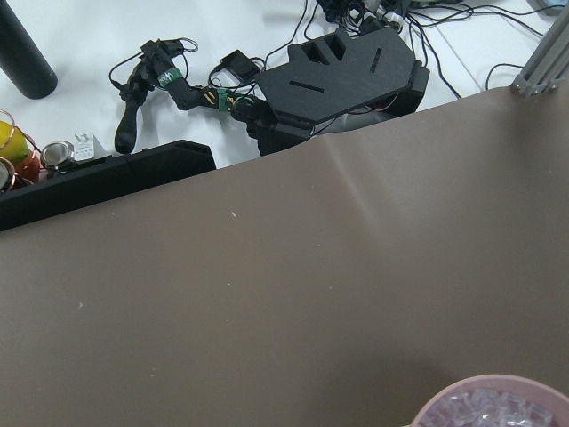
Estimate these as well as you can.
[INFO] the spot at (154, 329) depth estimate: 0.490 m.
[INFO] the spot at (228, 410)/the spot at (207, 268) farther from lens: The spot at (207, 268).
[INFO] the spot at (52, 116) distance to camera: 0.756 m.
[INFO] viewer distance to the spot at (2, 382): 0.466 m.
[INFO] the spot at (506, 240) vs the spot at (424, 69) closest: The spot at (506, 240).
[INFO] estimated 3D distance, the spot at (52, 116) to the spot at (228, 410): 0.617 m.
